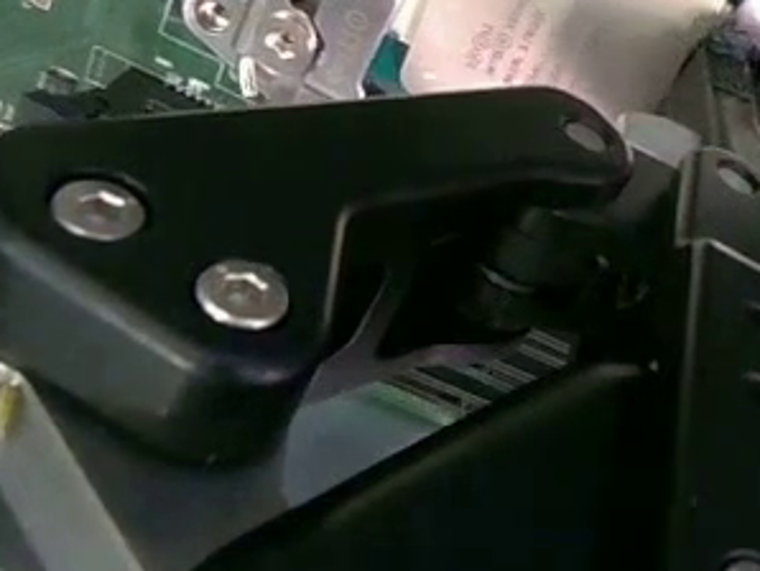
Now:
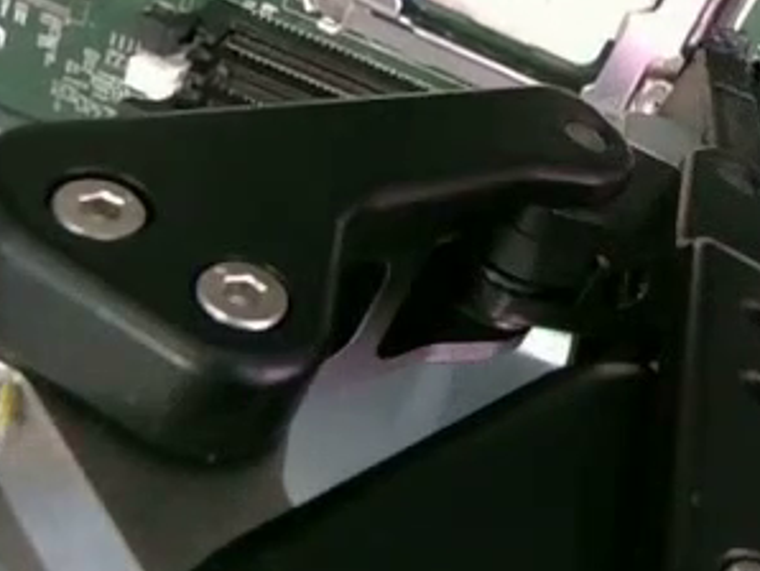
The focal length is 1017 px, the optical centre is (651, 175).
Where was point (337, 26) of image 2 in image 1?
hidden
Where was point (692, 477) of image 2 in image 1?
on the gripper
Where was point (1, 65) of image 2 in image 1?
out of view
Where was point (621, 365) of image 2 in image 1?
on the gripper
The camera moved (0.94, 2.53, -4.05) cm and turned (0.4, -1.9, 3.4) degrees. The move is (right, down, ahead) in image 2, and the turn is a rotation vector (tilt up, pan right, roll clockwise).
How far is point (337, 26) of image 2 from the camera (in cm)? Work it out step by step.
In image 1: hidden, so can't triangulate
Depth by eye ≈ 20.7 cm
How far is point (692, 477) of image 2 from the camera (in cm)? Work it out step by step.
In image 1: it moves with the camera, so can't triangulate
Depth by eye ≈ 6.9 cm
